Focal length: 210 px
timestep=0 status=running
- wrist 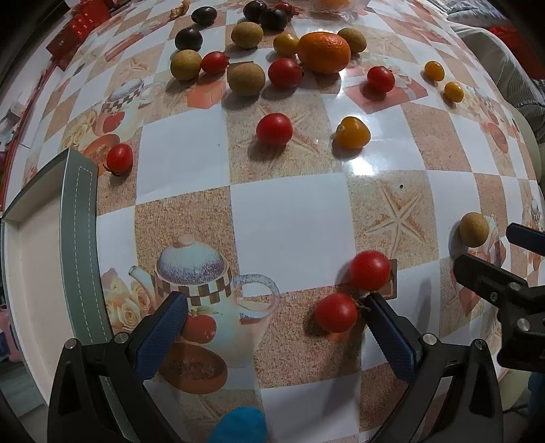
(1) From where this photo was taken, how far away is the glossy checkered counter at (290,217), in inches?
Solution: 4.5 inches
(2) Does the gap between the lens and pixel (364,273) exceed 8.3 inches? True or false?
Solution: False
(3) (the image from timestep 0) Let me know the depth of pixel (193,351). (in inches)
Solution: 4.2 inches
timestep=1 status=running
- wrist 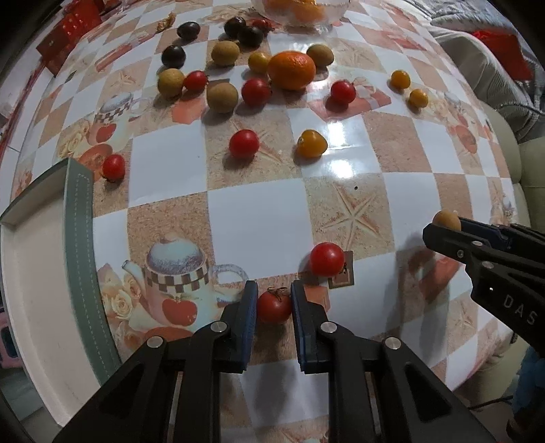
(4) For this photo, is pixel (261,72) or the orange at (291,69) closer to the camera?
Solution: The orange at (291,69)
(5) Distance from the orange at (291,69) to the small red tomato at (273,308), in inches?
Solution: 6.4 inches
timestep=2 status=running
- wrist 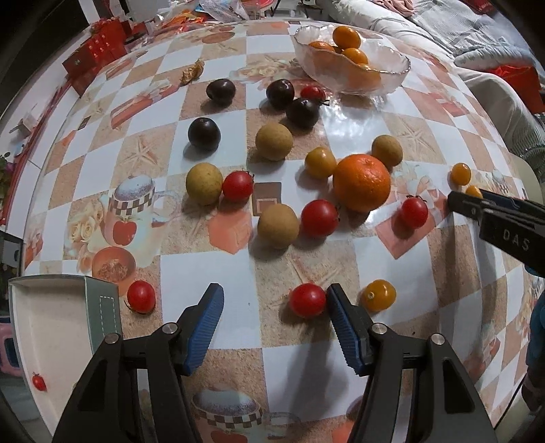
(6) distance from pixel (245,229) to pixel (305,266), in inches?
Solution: 1.8 inches
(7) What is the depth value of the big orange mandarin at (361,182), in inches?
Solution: 4.4 inches
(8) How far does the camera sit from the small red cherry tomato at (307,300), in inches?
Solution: 4.2 inches
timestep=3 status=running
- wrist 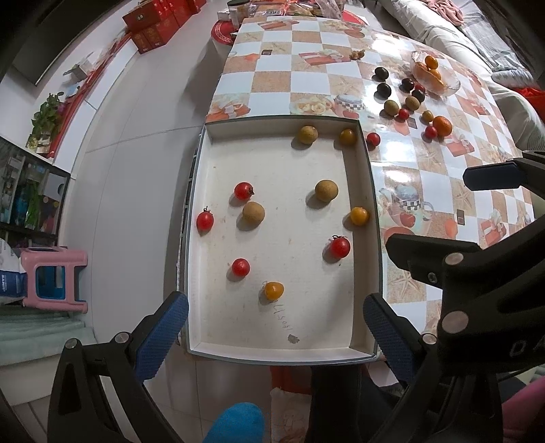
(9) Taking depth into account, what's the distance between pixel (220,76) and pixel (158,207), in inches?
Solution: 30.0 inches
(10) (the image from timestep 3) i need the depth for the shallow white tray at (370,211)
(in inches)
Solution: 8.7 inches
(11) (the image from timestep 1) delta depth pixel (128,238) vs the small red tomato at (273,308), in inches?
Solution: 0.9 inches
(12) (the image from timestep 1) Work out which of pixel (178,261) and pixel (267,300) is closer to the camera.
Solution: Pixel (267,300)
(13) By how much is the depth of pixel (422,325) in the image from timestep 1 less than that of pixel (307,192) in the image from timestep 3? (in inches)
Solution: 4.4 inches
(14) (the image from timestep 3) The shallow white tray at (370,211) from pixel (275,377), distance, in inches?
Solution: 19.0 inches
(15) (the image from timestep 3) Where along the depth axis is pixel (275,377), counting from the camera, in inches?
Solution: 18.1 inches
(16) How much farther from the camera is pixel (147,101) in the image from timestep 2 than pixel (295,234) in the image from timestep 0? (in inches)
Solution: 2.6 inches
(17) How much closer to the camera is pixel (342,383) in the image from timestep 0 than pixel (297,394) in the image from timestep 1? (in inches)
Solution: 0.8 inches
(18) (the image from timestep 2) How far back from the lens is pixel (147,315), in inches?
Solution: 4.6 inches
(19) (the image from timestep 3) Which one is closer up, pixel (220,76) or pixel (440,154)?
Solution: Pixel (440,154)
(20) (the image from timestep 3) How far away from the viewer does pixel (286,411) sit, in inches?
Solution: 15.5 inches
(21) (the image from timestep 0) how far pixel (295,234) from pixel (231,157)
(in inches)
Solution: 2.3 inches
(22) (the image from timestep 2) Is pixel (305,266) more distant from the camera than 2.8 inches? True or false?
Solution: True
